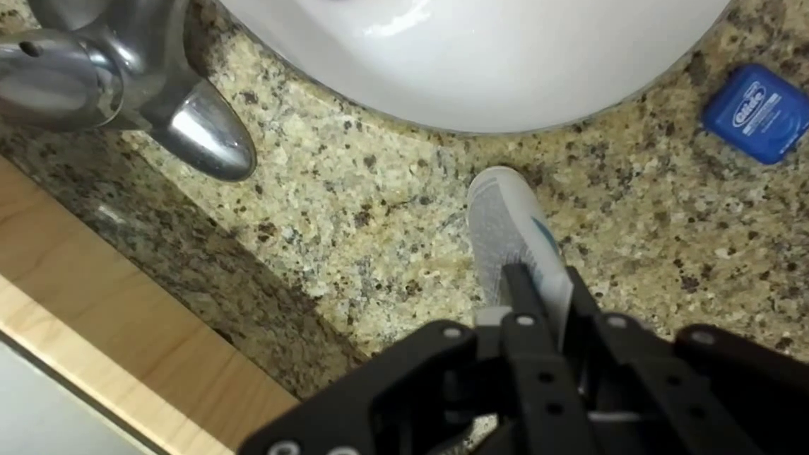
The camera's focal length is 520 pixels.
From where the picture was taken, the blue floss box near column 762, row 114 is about 28.5 centimeters away.
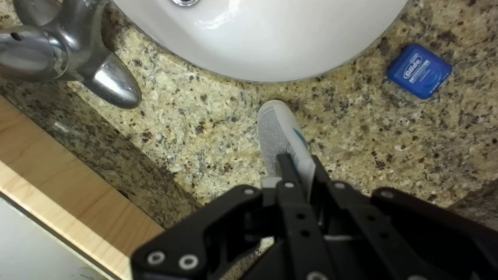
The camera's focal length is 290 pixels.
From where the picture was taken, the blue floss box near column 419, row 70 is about 28.4 centimeters away.
